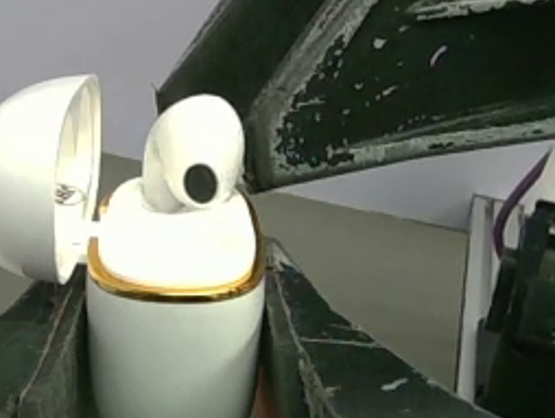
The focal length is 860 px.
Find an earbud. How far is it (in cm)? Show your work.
Pixel: (191, 169)
Edges: (193, 97), (193, 209)
Size in the image = 209 − 97 = 112 px
Actual size ≈ 1.6 cm
Depth = focal length × actual size / size in the image = 860 × 1.6 / 112 = 12.3 cm
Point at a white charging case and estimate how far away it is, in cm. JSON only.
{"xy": [175, 281], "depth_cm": 10.1}
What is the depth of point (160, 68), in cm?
87.2
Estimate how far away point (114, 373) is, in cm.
10.4
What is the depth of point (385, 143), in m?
0.140
